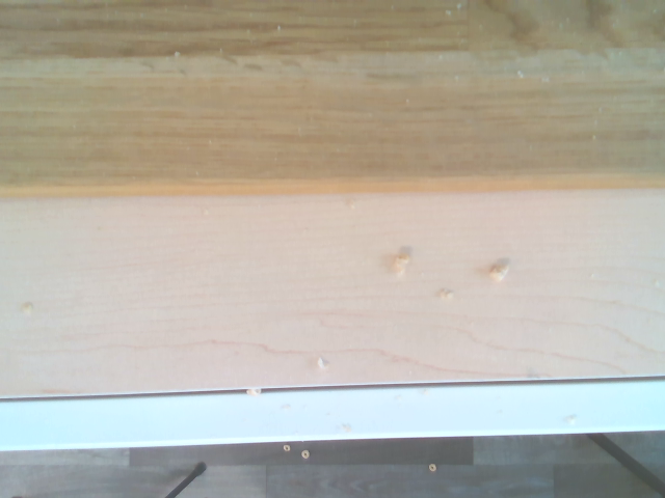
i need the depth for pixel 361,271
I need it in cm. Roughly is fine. 22 cm or so.
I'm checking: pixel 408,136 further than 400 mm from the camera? No.
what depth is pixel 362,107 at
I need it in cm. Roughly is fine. The camera is 21 cm from pixel 362,107.
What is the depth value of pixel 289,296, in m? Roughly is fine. Estimated at 0.22 m.
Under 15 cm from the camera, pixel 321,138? No.
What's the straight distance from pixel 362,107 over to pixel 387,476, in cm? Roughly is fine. It comes to 72 cm.
